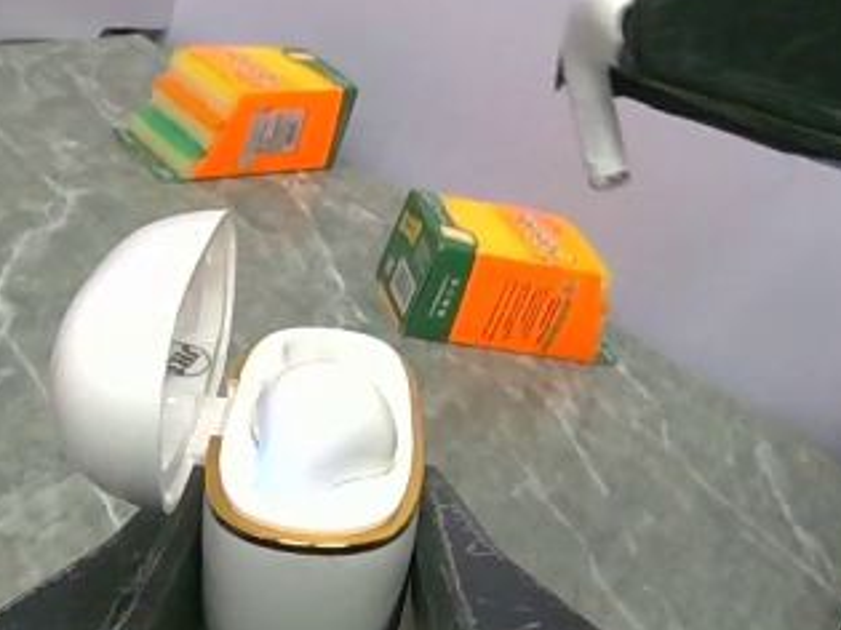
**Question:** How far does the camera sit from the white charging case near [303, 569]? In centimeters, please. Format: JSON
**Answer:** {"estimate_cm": 10.5}

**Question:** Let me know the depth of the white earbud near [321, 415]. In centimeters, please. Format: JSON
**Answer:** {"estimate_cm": 11.0}

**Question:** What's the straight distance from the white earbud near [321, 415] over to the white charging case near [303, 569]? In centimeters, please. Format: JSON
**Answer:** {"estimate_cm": 1.6}

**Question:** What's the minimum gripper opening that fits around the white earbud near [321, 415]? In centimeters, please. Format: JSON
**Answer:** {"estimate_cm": 1.5}

